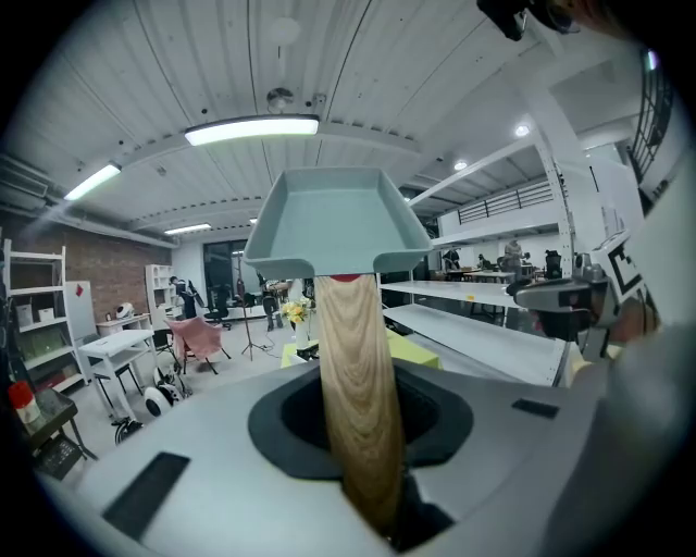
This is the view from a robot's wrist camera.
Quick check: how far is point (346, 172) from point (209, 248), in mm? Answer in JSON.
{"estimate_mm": 5857}

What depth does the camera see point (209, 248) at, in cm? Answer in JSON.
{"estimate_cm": 407.4}

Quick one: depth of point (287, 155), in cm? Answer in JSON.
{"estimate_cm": 186.4}

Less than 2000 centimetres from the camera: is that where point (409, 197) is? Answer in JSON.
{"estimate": true}

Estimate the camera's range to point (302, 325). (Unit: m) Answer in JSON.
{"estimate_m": 0.917}

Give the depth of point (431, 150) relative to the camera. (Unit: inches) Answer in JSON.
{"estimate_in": 64.6}

